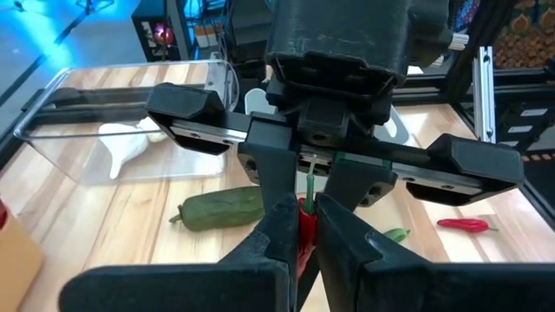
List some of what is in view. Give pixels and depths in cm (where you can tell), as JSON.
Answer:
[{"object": "green cucumber", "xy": [222, 209], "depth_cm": 32.6}, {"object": "clear tub", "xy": [130, 130]}]

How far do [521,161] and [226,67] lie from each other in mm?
376

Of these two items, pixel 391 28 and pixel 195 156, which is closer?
pixel 391 28

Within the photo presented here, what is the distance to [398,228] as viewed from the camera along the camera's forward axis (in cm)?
33.7

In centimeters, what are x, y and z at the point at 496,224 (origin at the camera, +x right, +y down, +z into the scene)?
(26.3, 7.9, 33.8)

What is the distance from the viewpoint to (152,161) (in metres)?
0.410

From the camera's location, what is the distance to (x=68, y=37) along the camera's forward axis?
257.7 cm

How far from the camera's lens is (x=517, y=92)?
1.636 feet

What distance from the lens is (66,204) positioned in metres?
0.362

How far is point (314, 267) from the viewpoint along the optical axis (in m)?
0.127

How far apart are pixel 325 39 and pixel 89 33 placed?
3.340m

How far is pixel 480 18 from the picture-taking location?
0.407m

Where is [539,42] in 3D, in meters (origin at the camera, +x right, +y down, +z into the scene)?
(1.702, -0.769, 1.826)

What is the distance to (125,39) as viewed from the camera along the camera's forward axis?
8.333 ft

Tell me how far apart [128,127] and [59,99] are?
0.665 ft

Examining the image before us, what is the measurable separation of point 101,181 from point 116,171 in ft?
0.079

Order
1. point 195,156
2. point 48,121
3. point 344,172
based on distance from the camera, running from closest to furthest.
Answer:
point 344,172 < point 195,156 < point 48,121

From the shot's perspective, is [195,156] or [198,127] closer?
[198,127]
